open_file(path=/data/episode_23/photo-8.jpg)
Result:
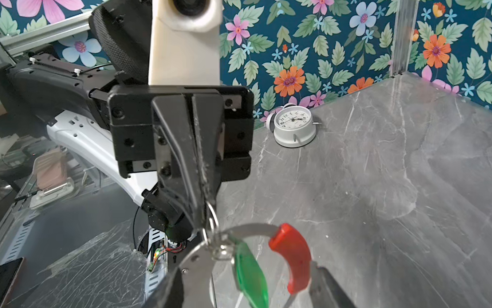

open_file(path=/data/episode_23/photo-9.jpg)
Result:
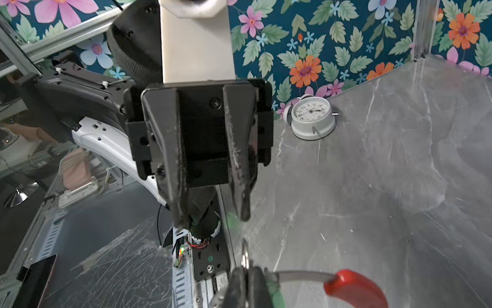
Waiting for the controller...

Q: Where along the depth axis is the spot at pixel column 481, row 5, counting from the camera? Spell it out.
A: twenty-three inches
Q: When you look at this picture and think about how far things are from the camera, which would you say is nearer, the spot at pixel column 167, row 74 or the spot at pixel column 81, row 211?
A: the spot at pixel column 167, row 74
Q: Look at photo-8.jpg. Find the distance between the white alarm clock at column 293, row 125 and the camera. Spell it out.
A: twenty-five inches
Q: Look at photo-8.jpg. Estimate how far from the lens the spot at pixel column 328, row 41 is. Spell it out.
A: twenty-nine inches
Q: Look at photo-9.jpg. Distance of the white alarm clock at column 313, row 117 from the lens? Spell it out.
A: twenty-five inches
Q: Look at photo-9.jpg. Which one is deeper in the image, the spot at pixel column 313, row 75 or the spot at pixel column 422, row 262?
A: the spot at pixel column 313, row 75
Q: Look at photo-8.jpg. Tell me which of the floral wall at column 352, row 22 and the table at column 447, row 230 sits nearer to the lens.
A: the table
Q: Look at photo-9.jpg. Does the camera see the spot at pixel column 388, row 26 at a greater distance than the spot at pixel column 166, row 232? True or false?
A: true
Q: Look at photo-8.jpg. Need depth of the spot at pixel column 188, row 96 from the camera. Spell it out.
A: six inches
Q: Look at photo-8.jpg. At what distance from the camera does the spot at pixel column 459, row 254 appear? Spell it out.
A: fifteen inches
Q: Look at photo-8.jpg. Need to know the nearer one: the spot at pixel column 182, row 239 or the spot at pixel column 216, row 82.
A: the spot at pixel column 216, row 82
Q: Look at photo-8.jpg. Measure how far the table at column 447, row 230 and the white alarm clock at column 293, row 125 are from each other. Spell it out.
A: fourteen inches
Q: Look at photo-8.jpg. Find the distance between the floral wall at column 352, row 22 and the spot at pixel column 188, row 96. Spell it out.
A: twenty-nine inches
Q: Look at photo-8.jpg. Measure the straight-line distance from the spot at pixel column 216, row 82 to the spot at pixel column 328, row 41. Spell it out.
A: twenty-six inches
